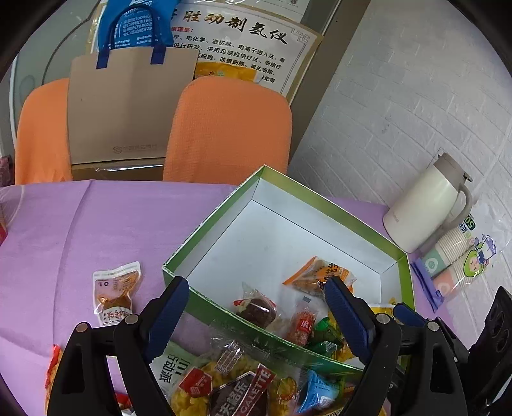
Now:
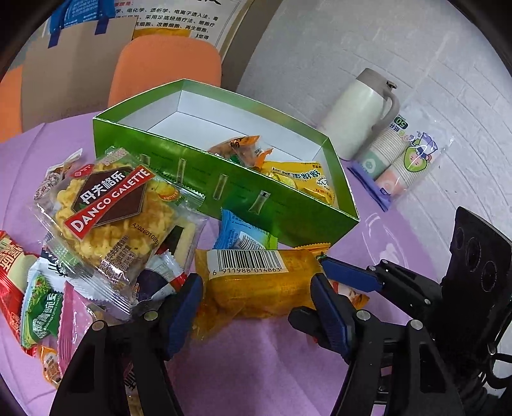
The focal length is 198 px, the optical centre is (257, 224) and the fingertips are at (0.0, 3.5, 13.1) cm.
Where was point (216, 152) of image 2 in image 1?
[301, 286]
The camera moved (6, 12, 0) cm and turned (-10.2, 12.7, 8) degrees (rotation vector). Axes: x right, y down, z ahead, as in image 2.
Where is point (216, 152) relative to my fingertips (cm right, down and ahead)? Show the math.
Match in image 1: (301, 286)
Lens distortion: too large to triangulate
Depth ~ 23.5 cm
Right of the camera ~ -5.2 cm
Down from the camera ~ -9.2 cm
Offset = (right, down, depth) - fingertips = (-5.2, -9.2, 23.5) - (0.0, 3.5, 13.1) = (-5.2, -12.7, 10.4) cm
Would the fingertips close on that exact spot? no
